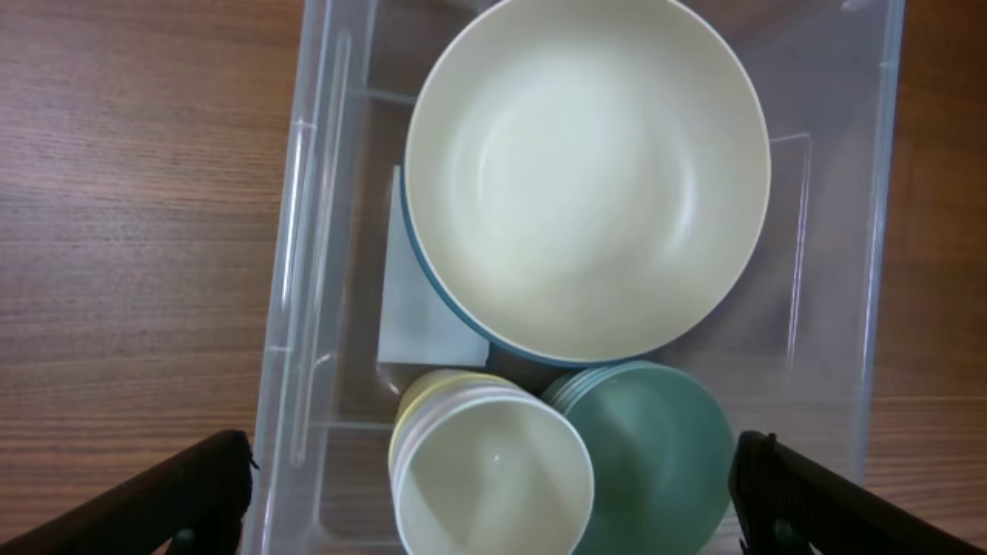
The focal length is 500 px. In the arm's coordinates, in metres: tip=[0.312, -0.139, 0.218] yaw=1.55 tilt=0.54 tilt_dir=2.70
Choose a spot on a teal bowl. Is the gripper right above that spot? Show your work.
Teal bowl: pixel (645, 415)
Spot straight below the gripper: (406, 342)
Error right in the picture: about 0.146 m
Error up in the picture: about -0.045 m
Picture right, in the arm's axes = (cos(yaw), sin(yaw)) = (cos(1.55), sin(1.55)) = (0.021, 1.000)
Picture up, in the arm's axes = (-sin(yaw), cos(yaw)) = (-1.000, 0.021)
Move = error right * picture right + error up * picture up = 0.146 * (0.021, 1.000) + (-0.045) * (-1.000, 0.021) = (0.048, 0.145) m
Target = tip + move = (0.312, -0.139) + (0.048, 0.145) = (0.360, 0.006) m
Distance to move = sqrt(0.048^2 + 0.145^2) = 0.153 m
Lined up (within 0.02 m)? 0.153 >= 0.02, so no
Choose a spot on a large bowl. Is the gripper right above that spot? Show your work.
Large bowl: pixel (588, 164)
Spot straight below the gripper: (406, 342)
Error right in the picture: about 0.108 m
Error up in the picture: about 0.112 m
Picture right, in the arm's axes = (cos(yaw), sin(yaw)) = (cos(1.55), sin(1.55)) = (0.021, 1.000)
Picture up, in the arm's axes = (-sin(yaw), cos(yaw)) = (-1.000, 0.021)
Move = error right * picture right + error up * picture up = 0.108 * (0.021, 1.000) + 0.112 * (-1.000, 0.021) = (-0.110, 0.110) m
Target = tip + move = (0.312, -0.139) + (-0.110, 0.110) = (0.202, -0.029) m
Distance to move = sqrt((-0.110)^2 + 0.110^2) = 0.156 m
Lined up (within 0.02 m)? 0.156 >= 0.02, so no
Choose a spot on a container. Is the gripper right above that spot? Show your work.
Container: pixel (776, 352)
Spot straight below the gripper: (406, 342)
Error right in the picture: about 0.284 m
Error up in the picture: about -0.013 m
Picture right, in the arm's axes = (cos(yaw), sin(yaw)) = (cos(1.55), sin(1.55)) = (0.021, 1.000)
Picture up, in the arm's axes = (-sin(yaw), cos(yaw)) = (-1.000, 0.021)
Move = error right * picture right + error up * picture up = 0.284 * (0.021, 1.000) + (-0.013) * (-1.000, 0.021) = (0.019, 0.284) m
Target = tip + move = (0.312, -0.139) + (0.019, 0.284) = (0.331, 0.145) m
Distance to move = sqrt(0.019^2 + 0.284^2) = 0.285 m
Lined up (within 0.02 m)? 0.285 >= 0.02, so no
